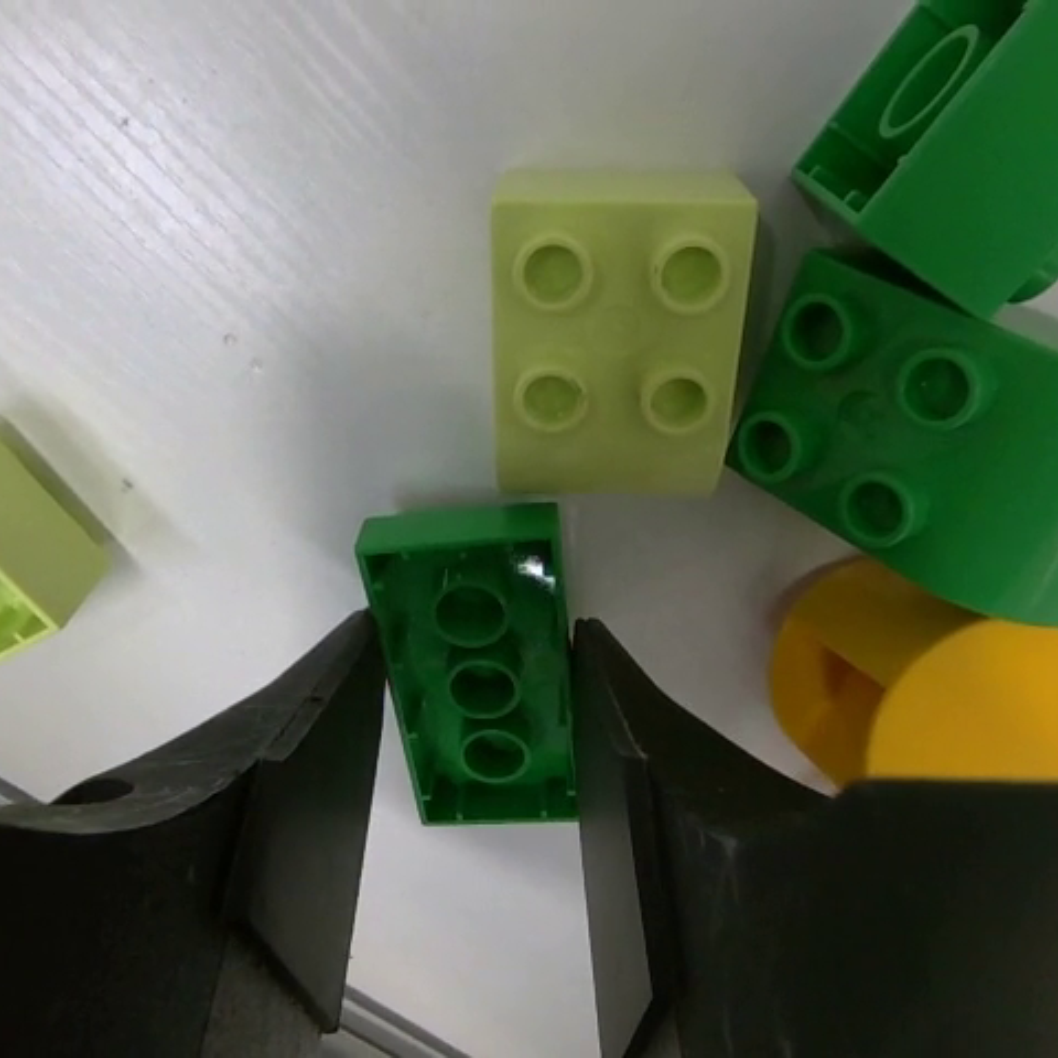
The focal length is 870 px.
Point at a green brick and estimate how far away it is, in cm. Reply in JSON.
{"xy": [620, 270], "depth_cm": 10.4}
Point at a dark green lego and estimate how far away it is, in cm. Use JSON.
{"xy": [999, 115], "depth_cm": 8.2}
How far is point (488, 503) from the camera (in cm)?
14.4
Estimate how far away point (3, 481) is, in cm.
13.6
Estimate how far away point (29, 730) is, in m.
0.18
